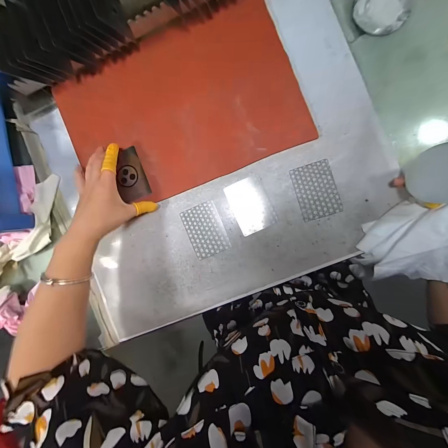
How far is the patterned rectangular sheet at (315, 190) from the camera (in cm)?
34.0
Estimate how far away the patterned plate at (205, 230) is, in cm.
35.9
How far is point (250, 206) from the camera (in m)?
0.349
